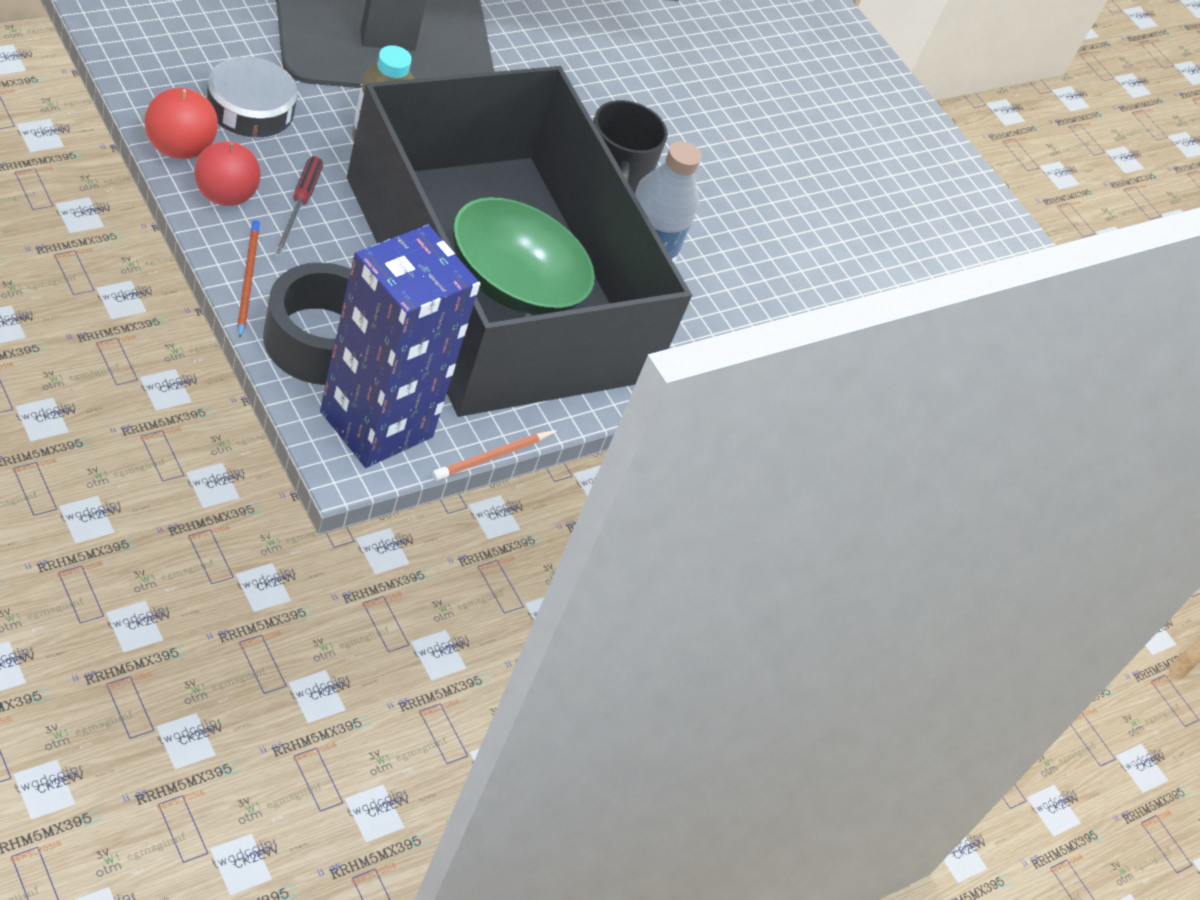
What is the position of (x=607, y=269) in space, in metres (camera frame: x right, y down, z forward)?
(0.007, -0.171, 1.688)

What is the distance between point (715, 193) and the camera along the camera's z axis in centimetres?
183.8

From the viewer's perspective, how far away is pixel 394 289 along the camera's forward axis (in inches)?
53.78

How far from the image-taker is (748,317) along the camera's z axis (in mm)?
1739

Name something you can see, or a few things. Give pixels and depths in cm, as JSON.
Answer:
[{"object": "bowl", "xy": [522, 256], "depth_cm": 169.2}, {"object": "pencil", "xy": [489, 455], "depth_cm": 153.9}]

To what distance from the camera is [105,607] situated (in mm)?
2365

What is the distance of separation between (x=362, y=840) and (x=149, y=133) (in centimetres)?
100.8

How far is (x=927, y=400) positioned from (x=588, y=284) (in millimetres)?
585

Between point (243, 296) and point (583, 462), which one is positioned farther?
point (583, 462)

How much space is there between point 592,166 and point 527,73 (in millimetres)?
111

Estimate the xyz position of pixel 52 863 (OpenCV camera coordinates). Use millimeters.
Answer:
(-658, 497, 2136)

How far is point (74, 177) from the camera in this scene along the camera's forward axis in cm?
281.7

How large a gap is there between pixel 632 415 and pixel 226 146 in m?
0.781

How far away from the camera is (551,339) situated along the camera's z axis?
60.22 inches

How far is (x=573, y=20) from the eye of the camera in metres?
1.953

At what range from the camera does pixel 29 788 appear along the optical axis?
2.186 metres

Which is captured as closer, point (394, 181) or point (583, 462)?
point (394, 181)
